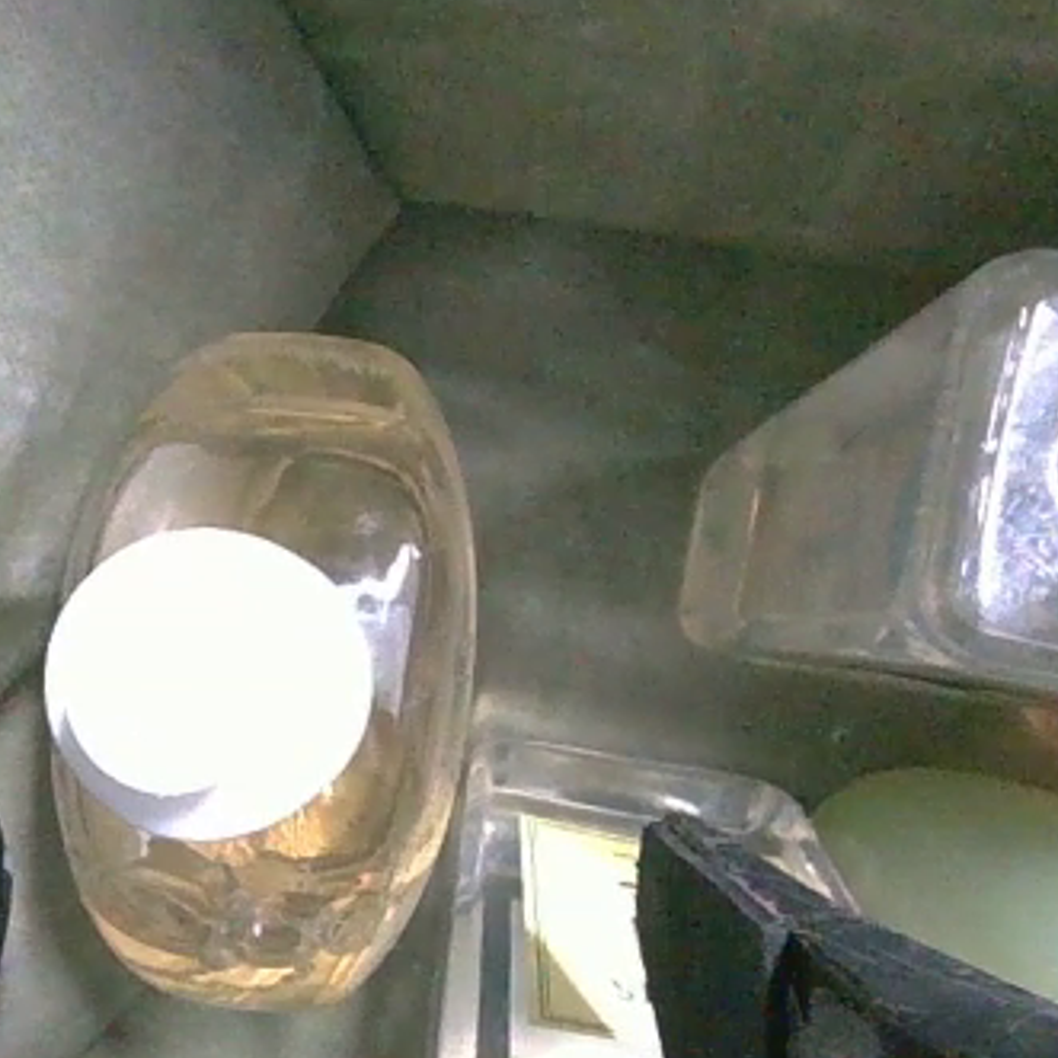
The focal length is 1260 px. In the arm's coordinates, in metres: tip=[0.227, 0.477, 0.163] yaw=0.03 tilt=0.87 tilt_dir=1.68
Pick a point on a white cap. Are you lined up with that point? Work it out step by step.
White cap: at (206, 656)
Going straight down, the gripper lands at: (343, 823)
Error right in the image ~ -0.009 m
Error up in the image ~ 0.019 m
Image right, in the arm's axes = (cos(yaw), sin(yaw)) = (cos(0.03), sin(0.03)) = (1.000, 0.030)
Image up, in the arm's axes = (-sin(yaw), cos(yaw)) = (-0.030, 1.000)
Move = error right * image right + error up * image up = -0.009 * (1.000, 0.030) + 0.019 * (-0.030, 1.000) = (-0.010, 0.019) m
Target = tip + move = (0.227, 0.477) + (-0.010, 0.019) = (0.217, 0.496) m
Length of the move = sqrt((-0.010)**2 + 0.019**2) = 0.021 m
Lined up (within 0.02 m)? 0.021 >= 0.02, so no
